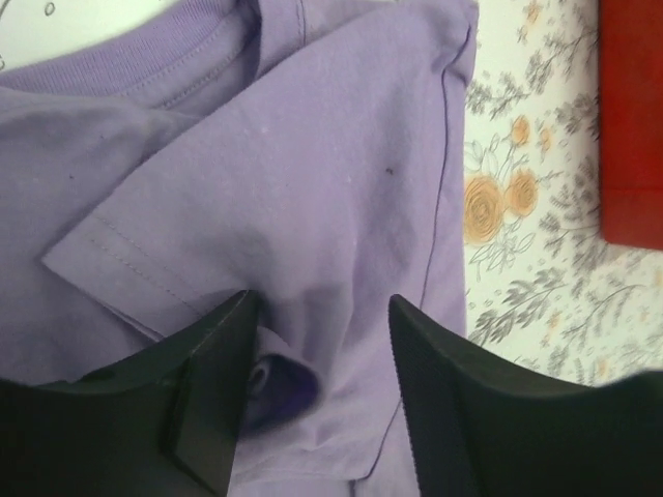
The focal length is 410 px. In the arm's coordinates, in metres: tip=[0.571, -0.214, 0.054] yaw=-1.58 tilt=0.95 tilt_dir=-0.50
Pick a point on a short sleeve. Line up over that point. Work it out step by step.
Short sleeve: pixel (207, 238)
Where the gripper would land: (313, 299)
Offset right in the image ≈ -0.038 m
Offset up in the image ≈ 0.024 m
Image right, in the arm's axes = (cos(yaw), sin(yaw)) = (cos(-1.58), sin(-1.58)) = (-0.009, -1.000)
Image up, in the arm's axes = (-sin(yaw), cos(yaw)) = (1.000, -0.009)
Move = offset right · image right + offset up · image up = -0.038 · (-0.009, -1.000) + 0.024 · (1.000, -0.009) = (0.024, 0.038) m
Goal = tip + move = (0.571, -0.214) + (0.024, 0.038) = (0.595, -0.176) m
Length of the move = √(0.024² + 0.038²) = 0.045 m
Lined up before moving (within 0.02 m)? 0.045 ≥ 0.02, so no
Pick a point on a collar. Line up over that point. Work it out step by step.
Collar: pixel (124, 67)
Where the gripper would land: (313, 299)
Offset right in the image ≈ -0.060 m
Offset up in the image ≈ 0.079 m
Image right, in the arm's axes = (cos(yaw), sin(yaw)) = (cos(-1.58), sin(-1.58)) = (-0.009, -1.000)
Image up, in the arm's axes = (-sin(yaw), cos(yaw)) = (1.000, -0.009)
Move = offset right · image right + offset up · image up = -0.060 · (-0.009, -1.000) + 0.079 · (1.000, -0.009) = (0.080, 0.059) m
Goal = tip + move = (0.571, -0.214) + (0.080, 0.059) = (0.651, -0.155) m
Length of the move = √(0.080² + 0.059²) = 0.099 m
Lined up before moving (within 0.02 m)? 0.099 ≥ 0.02, so no
